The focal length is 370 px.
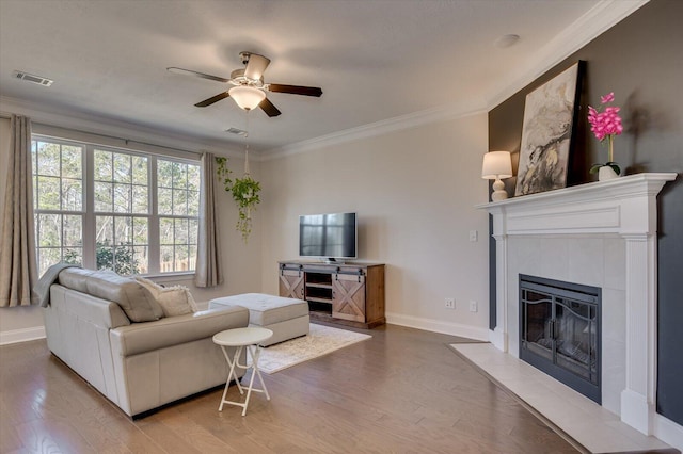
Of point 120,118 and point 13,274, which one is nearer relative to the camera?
point 13,274

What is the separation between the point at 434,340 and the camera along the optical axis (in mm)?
4141

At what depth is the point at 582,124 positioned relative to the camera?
2.75 meters

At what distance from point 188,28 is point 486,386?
3.56m

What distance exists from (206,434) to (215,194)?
4.29 metres

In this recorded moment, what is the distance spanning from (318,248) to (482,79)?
10.1 feet

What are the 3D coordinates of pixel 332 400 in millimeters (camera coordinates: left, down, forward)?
(66, 1269, 2680)

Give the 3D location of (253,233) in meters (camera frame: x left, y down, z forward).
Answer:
(1.60, 0.13, 6.64)

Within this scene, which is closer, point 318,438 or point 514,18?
point 318,438

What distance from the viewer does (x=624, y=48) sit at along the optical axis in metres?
2.37

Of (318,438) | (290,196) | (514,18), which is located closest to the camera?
(318,438)

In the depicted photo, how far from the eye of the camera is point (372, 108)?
14.5ft

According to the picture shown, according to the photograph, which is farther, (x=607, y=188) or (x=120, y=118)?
(x=120, y=118)

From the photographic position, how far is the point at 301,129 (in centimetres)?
531

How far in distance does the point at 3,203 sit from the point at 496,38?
5255 millimetres

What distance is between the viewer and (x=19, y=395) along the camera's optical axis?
2756 millimetres

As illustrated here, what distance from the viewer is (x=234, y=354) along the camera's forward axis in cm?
297

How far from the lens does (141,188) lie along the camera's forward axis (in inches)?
209

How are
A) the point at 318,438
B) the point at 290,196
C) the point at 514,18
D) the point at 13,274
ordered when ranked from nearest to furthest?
the point at 318,438
the point at 514,18
the point at 13,274
the point at 290,196

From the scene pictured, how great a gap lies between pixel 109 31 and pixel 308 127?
2.76 m

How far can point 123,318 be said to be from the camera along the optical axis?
2.41m

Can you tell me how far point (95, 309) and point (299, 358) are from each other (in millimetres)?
1777

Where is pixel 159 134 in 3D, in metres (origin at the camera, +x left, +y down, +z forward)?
(2.68, -1.36, 5.39)
